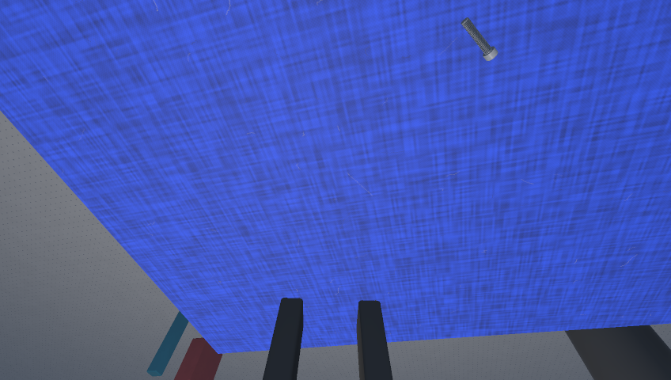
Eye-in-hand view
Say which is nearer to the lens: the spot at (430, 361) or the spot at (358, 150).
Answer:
spot at (358, 150)
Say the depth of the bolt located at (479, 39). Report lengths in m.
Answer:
0.109
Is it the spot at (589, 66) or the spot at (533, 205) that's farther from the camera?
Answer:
spot at (533, 205)
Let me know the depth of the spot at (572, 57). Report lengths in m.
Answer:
0.114
